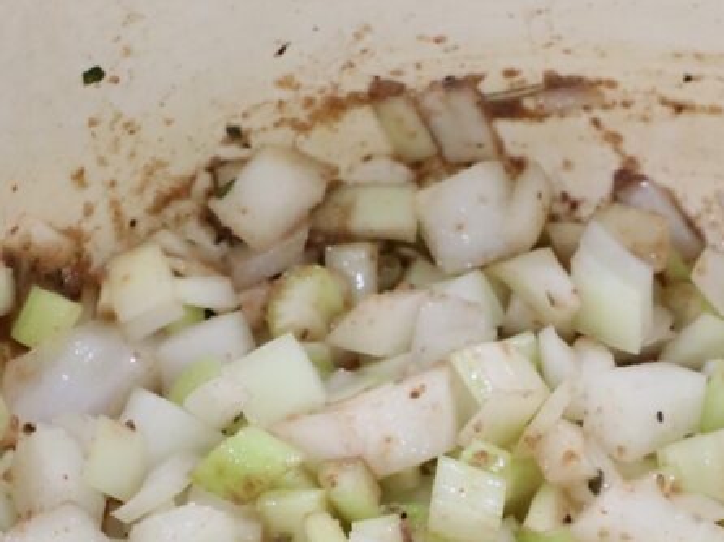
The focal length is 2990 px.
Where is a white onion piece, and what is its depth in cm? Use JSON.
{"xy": [383, 424], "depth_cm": 41.8}
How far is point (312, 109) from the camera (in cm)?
44.4
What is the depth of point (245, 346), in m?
0.439
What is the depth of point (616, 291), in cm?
43.9
